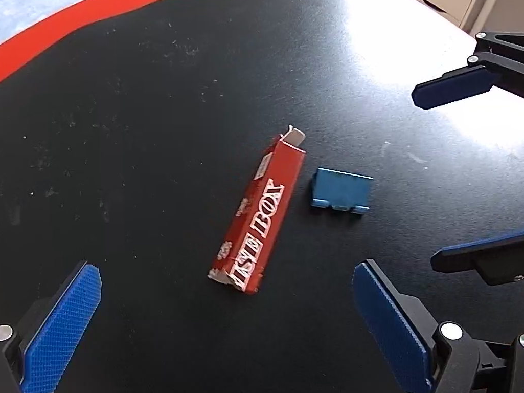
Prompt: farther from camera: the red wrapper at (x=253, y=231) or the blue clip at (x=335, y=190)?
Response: blue clip

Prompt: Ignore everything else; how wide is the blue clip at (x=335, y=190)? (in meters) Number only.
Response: 0.020

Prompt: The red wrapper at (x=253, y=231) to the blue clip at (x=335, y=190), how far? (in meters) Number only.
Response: 0.053

